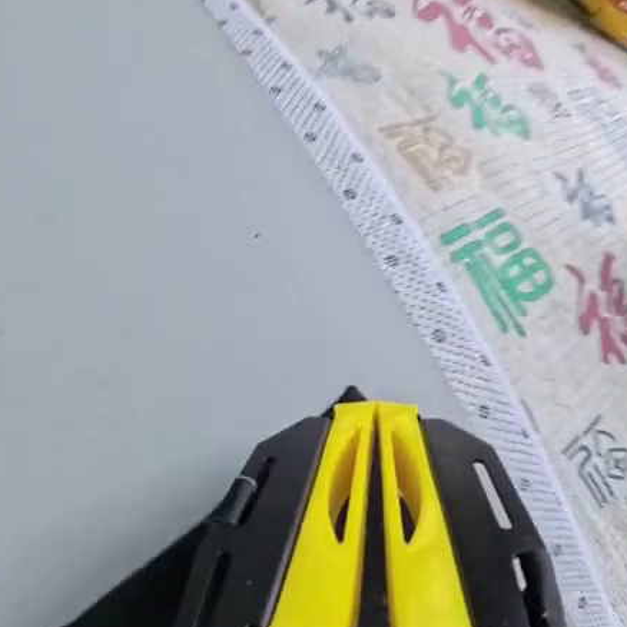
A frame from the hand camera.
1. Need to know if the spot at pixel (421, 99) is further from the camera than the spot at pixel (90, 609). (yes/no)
Yes.
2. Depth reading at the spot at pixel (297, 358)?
Roughly 24.6 cm.
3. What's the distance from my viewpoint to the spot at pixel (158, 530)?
Roughly 19.3 cm.
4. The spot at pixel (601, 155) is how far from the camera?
Roughly 43.0 cm.
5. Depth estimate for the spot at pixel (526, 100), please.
Roughly 42.6 cm.
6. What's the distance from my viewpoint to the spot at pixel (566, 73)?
Roughly 50.3 cm.
